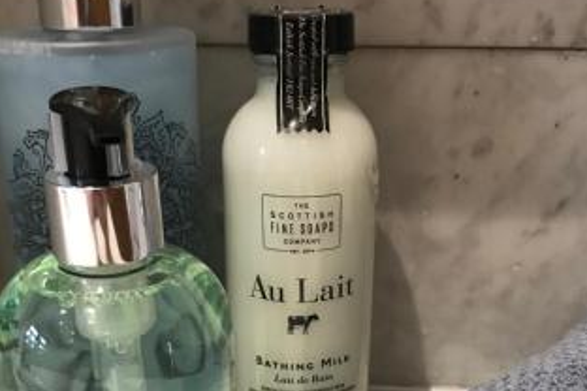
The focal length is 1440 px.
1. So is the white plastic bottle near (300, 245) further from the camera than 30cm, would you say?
yes
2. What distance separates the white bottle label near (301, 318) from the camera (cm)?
51.7cm
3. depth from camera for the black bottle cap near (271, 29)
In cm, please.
48.4cm
